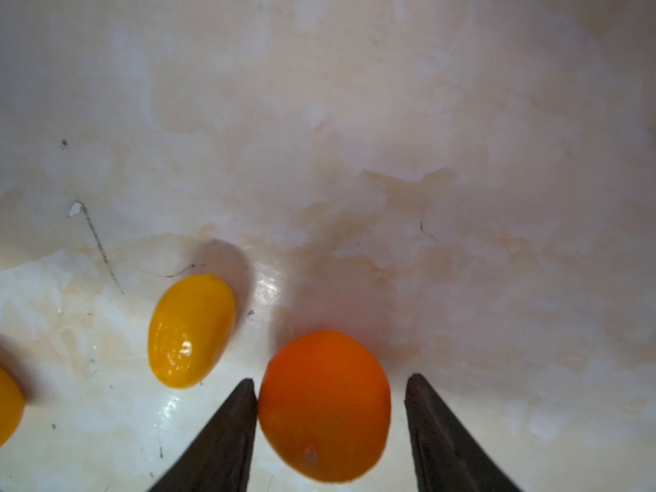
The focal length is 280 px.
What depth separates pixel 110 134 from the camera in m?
0.091

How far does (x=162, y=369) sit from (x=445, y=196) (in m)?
0.102

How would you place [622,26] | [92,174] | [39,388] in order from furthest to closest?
[39,388]
[92,174]
[622,26]

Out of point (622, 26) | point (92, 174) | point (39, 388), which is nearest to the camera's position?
point (622, 26)

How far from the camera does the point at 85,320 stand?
0.367ft

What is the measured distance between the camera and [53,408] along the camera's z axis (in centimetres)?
12.6

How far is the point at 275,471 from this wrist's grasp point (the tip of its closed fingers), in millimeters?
58

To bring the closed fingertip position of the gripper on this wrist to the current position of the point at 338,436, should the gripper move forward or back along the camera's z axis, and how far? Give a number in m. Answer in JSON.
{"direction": "back", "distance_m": 0.019}

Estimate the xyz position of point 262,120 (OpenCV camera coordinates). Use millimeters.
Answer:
(-21, -37, 86)

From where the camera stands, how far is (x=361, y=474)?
3.22 inches

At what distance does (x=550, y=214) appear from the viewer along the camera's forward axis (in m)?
0.086

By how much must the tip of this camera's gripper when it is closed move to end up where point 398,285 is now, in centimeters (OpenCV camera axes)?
(2.5, -3.3, 0.1)

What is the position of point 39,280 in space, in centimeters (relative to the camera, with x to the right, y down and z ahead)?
(-11.2, 1.2, 10.9)

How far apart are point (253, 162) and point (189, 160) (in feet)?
0.072

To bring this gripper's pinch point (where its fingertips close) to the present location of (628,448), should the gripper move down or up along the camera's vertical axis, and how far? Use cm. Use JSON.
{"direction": "down", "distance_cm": 2.6}

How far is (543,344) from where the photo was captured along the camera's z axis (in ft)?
0.323

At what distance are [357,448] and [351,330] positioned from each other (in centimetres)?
3.4

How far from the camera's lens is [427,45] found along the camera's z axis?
0.252ft

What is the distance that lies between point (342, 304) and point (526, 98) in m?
0.083

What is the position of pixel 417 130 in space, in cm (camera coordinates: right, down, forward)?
(2.8, -3.3, 8.3)

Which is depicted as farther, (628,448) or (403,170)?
(628,448)

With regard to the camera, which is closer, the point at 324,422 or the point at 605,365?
the point at 324,422

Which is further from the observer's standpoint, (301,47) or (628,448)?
(628,448)

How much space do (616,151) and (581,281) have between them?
39 millimetres

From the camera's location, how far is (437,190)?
0.087 meters

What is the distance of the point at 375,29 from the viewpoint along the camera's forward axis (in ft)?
0.251

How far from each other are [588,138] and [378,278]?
74 mm
